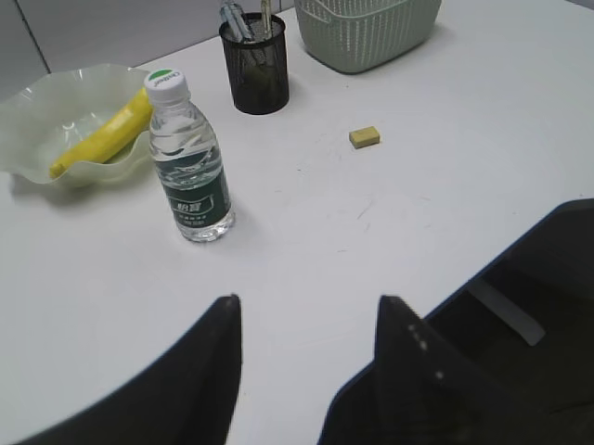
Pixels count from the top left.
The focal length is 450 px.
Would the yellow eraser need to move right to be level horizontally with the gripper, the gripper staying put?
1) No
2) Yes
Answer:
1) No
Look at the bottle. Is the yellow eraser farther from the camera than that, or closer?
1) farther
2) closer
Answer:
1) farther
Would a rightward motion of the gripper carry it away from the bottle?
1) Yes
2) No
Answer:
1) Yes
